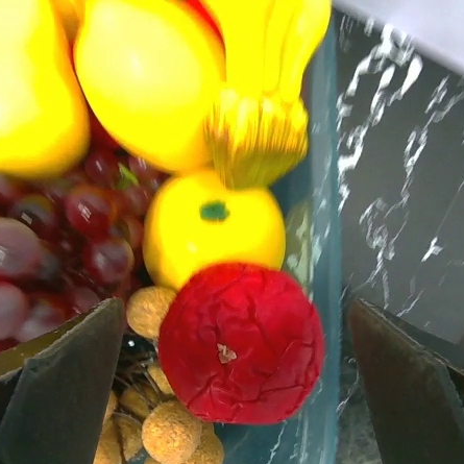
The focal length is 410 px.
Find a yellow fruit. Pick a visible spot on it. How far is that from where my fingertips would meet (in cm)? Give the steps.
Where the fingertips would meet: pixel (234, 308), depth ≈ 14.9 cm
Yellow fruit: pixel (215, 224), depth ≈ 19.0 cm
Forward = object depth − fingertip depth = 19.0 − 14.9 = 4.1 cm
Right of the fingertips ≈ -1.0 cm
Down from the fingertips ≈ -3.3 cm
Total distance = √(forward² + right² + down²) = √(4.1² + (-1.0)² + (-3.3)²) = 5.4 cm
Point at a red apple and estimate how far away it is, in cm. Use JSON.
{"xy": [241, 349], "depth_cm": 14.3}
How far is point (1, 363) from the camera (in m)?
0.088
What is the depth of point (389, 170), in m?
0.279
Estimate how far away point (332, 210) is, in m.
0.273
